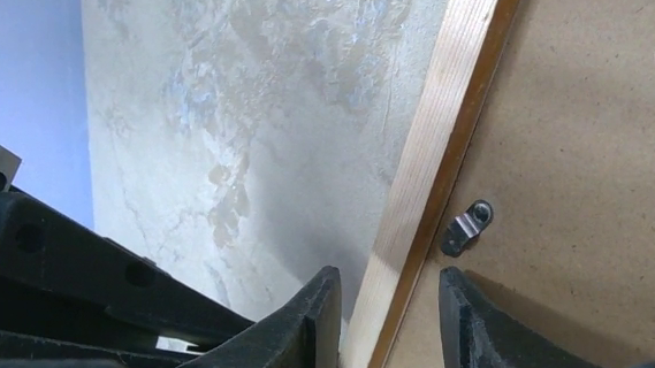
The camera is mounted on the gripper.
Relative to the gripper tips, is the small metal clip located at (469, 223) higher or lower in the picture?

Higher

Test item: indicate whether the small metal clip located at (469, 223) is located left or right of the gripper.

Right

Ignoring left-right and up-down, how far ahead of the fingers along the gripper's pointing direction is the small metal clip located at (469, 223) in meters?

0.010 metres

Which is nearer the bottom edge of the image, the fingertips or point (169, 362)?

Point (169, 362)

